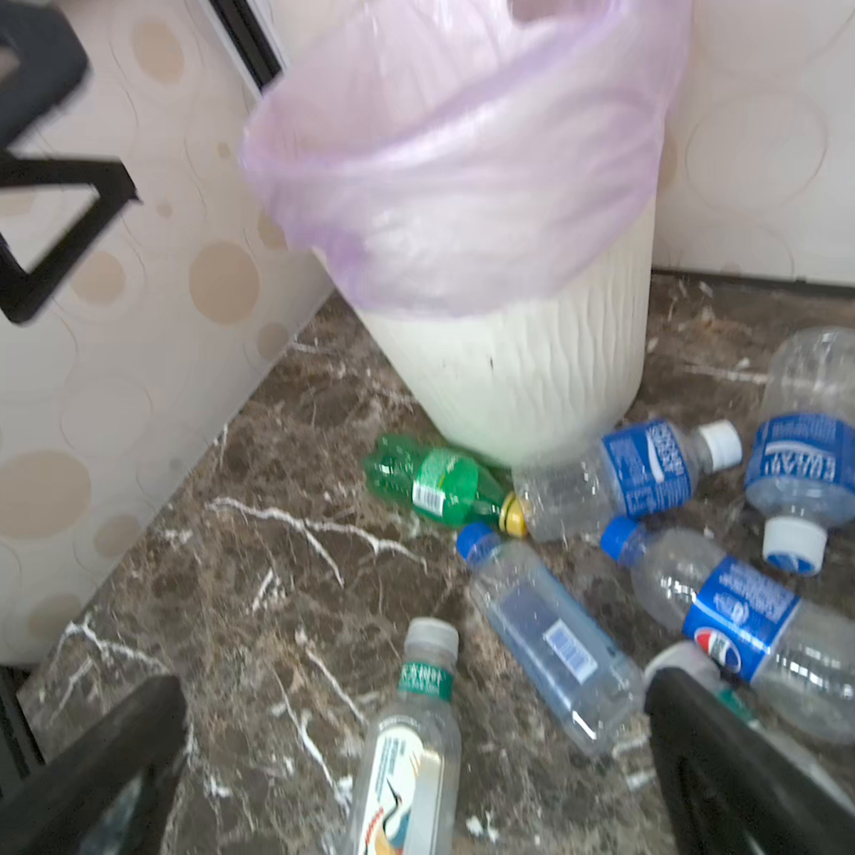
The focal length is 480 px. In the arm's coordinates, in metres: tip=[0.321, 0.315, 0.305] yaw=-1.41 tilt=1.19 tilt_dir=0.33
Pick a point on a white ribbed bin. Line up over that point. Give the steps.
White ribbed bin: at (524, 381)
Going straight down, the gripper lands at: (589, 797)
Error right in the picture ≈ 0.021 m (measured in the arm's xy plane; from this camera angle, the point appears left of the landing spot)
Error up in the picture ≈ 0.216 m
Picture right, in the arm's axes = (cos(yaw), sin(yaw)) = (cos(-1.41), sin(-1.41)) = (0.160, -0.987)
Picture up, in the arm's axes = (-sin(yaw), cos(yaw)) = (0.987, 0.160)
Move = error right × picture right + error up × picture up = 0.021 × (0.160, -0.987) + 0.216 × (0.987, 0.160) = (0.217, 0.014) m
Target = tip + move = (0.321, 0.315) + (0.217, 0.014) = (0.538, 0.329) m
Distance to move = √(0.217² + 0.014²) = 0.217 m
Lined up to begin with (within 0.02 m)? 0.217 ≥ 0.02, so no
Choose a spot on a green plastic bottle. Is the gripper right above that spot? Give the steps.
Green plastic bottle: at (438, 482)
Going straight down, the gripper lands at: (589, 797)
Error right in the picture ≈ -0.069 m
Error up in the picture ≈ 0.200 m
Picture right, in the arm's axes = (cos(yaw), sin(yaw)) = (cos(-1.41), sin(-1.41)) = (0.160, -0.987)
Picture up, in the arm's axes = (-sin(yaw), cos(yaw)) = (0.987, 0.160)
Move = error right × picture right + error up × picture up = -0.069 × (0.160, -0.987) + 0.200 × (0.987, 0.160) = (0.186, 0.100) m
Target = tip + move = (0.321, 0.315) + (0.186, 0.100) = (0.507, 0.415) m
Distance to move = √(0.186² + 0.100²) = 0.211 m
Lined up (within 0.02 m)? 0.211 ≥ 0.02, so no
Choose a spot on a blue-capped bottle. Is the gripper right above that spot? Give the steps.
Blue-capped bottle: at (813, 449)
Going straight down, the gripper lands at: (589, 797)
Error right in the picture ≈ 0.182 m
Error up in the picture ≈ 0.157 m
Picture right, in the arm's axes = (cos(yaw), sin(yaw)) = (cos(-1.41), sin(-1.41)) = (0.160, -0.987)
Picture up, in the arm's axes = (-sin(yaw), cos(yaw)) = (0.987, 0.160)
Move = error right × picture right + error up × picture up = 0.182 × (0.160, -0.987) + 0.157 × (0.987, 0.160) = (0.184, -0.155) m
Target = tip + move = (0.321, 0.315) + (0.184, -0.155) = (0.505, 0.160) m
Distance to move = √(0.184² + (-0.155)²) = 0.241 m
Lined up (within 0.02 m)? 0.241 ≥ 0.02, so no
